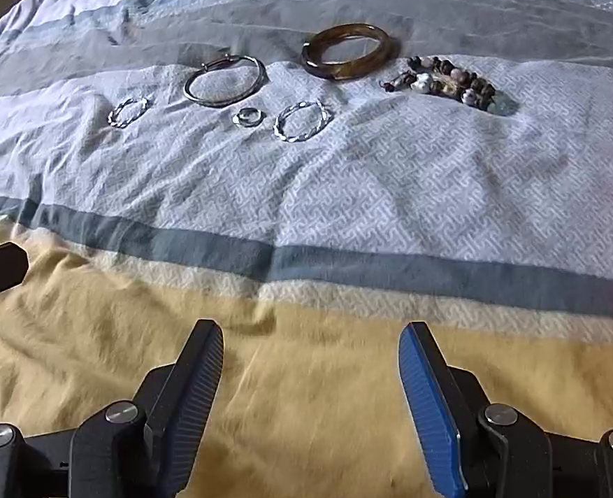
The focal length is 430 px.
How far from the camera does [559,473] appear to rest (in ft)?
0.215

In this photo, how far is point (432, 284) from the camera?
0.196m

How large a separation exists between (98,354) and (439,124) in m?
0.242

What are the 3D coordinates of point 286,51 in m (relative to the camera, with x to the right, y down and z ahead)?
(-0.017, -0.172, 0.349)

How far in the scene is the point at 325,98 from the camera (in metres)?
0.299

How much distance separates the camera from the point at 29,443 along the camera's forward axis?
6.6 centimetres

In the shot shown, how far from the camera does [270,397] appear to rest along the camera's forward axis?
18.3cm

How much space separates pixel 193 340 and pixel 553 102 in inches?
10.43

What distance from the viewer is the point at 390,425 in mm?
163

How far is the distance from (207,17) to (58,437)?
479 millimetres

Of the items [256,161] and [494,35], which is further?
[494,35]

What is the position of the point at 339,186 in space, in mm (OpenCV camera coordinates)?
(19, -35, 243)

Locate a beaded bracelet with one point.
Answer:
[447,84]

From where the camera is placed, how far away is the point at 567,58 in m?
0.267

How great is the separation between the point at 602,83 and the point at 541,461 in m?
0.292

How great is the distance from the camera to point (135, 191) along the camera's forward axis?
279mm

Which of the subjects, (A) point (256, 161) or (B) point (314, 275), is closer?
(B) point (314, 275)

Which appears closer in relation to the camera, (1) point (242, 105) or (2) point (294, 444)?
(2) point (294, 444)

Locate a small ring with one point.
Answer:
(247, 117)

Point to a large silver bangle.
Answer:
[225,80]

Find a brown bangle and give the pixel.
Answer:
(349, 50)
